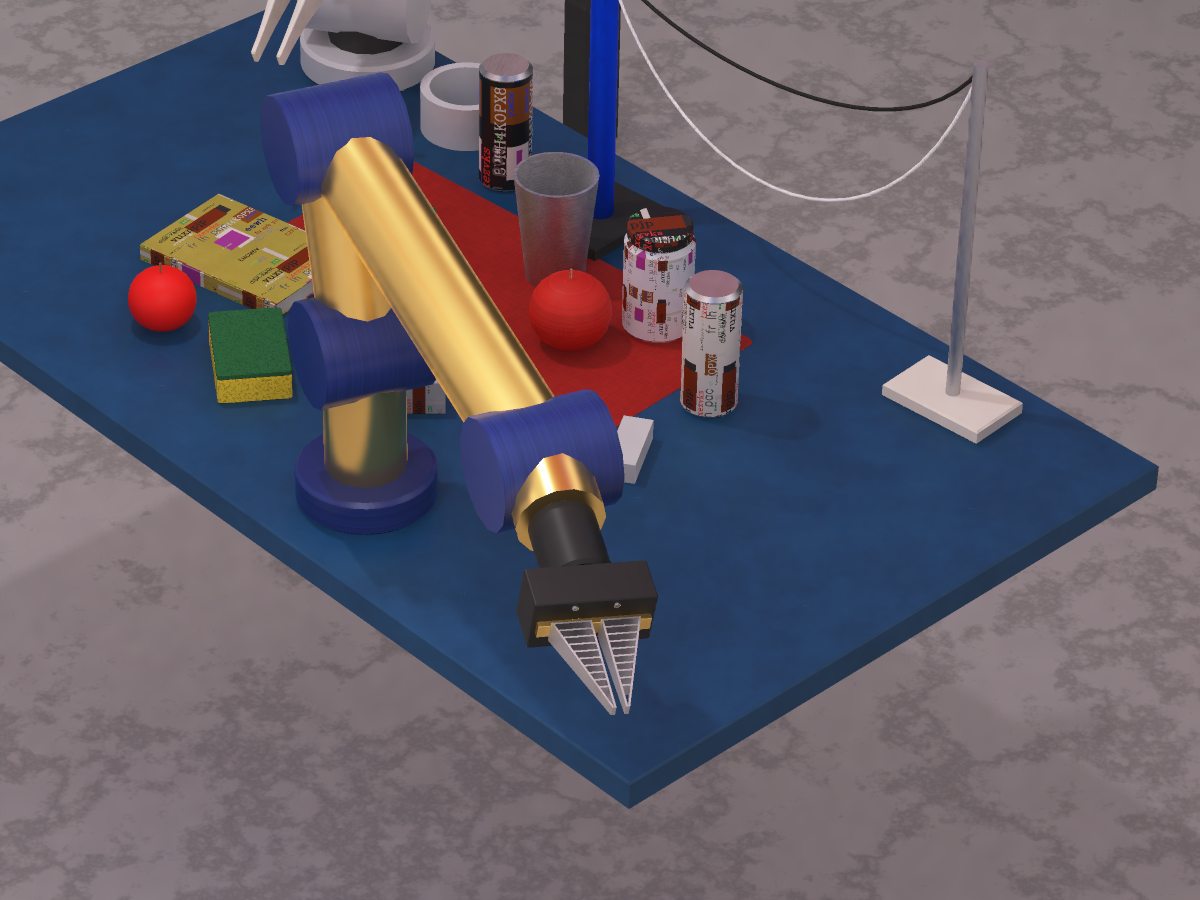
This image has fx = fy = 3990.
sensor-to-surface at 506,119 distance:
393 cm
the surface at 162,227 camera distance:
392 cm
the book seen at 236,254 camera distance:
385 cm
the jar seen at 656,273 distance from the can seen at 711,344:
13 cm
